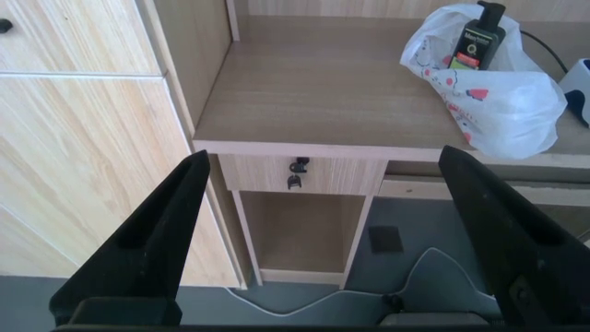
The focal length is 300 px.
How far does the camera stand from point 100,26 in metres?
0.34

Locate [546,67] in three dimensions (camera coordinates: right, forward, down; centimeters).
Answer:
(52.0, 61.1, -22.0)

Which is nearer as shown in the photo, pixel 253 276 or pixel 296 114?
pixel 296 114

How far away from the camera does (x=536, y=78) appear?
15.45 inches

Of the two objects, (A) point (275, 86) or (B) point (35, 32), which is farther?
(A) point (275, 86)

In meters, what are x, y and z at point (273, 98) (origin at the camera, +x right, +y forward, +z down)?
(-0.038, 0.546, -0.137)

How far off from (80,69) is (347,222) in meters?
0.72

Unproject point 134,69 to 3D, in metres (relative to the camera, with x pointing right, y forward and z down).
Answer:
(-0.207, 0.384, -0.135)

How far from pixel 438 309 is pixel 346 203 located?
47.4 cm

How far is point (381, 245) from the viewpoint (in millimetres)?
1108

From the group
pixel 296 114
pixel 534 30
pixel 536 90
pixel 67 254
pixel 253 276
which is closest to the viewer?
pixel 536 90

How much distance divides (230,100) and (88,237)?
52.9 centimetres

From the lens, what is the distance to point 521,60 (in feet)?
1.81

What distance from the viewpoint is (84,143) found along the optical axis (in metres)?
0.49

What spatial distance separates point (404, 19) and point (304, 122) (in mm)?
465

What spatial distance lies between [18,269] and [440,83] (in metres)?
1.26

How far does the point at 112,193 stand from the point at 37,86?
24.3cm

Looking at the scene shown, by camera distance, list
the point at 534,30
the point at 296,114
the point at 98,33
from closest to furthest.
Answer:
the point at 98,33 < the point at 296,114 < the point at 534,30

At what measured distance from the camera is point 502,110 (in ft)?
1.35

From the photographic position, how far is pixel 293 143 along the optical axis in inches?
18.55

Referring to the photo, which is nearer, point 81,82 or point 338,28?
point 81,82

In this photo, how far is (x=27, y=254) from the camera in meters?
0.83

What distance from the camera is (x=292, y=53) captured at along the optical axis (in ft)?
2.12
